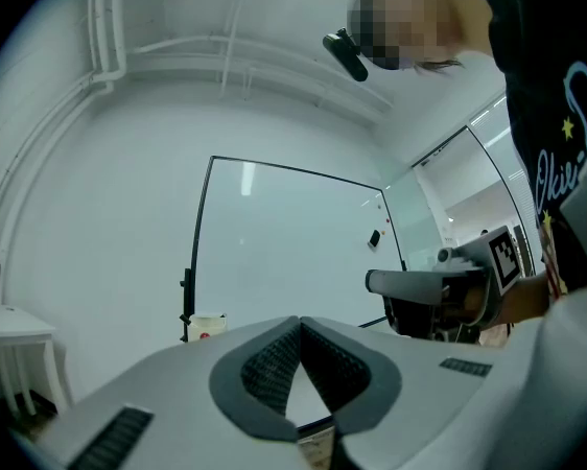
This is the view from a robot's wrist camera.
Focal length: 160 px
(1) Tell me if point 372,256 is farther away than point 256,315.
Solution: Yes
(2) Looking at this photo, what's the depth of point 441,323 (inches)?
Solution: Point 441,323 sits about 4.9 in away.
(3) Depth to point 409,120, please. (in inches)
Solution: It's 60.0 in away.
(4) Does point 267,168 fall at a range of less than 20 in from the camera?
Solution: No
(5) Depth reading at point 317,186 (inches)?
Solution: Depth: 33.3 in.
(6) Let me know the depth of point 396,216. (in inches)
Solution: 49.0 in from the camera.
